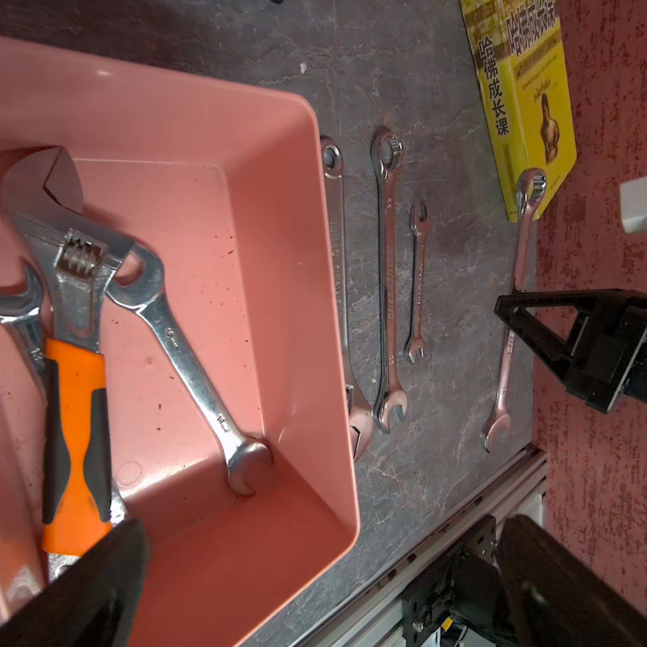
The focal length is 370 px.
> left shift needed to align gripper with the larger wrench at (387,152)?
no
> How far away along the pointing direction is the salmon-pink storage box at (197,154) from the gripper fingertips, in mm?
The axial distance from the jaws to the salmon-pink storage box at (197,154) is 173 mm.
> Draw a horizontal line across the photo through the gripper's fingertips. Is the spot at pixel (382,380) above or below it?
The spot at pixel (382,380) appears above the gripper's fingertips in the photo.
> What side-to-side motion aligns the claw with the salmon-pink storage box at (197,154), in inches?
The side-to-side move that centers the gripper on the salmon-pink storage box at (197,154) is 2.9 in left.
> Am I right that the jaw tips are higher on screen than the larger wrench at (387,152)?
No.
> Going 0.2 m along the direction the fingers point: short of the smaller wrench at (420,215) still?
yes
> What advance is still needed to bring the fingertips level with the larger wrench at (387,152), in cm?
The fingertips would draw even with the larger wrench at (387,152) after a forward move of 31.4 cm.
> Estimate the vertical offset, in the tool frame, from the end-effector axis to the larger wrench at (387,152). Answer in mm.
The gripper's vertical error to the larger wrench at (387,152), expressed in its own frame, is 68 mm up.
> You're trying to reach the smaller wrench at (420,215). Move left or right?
The smaller wrench at (420,215) lies to the gripper's right.
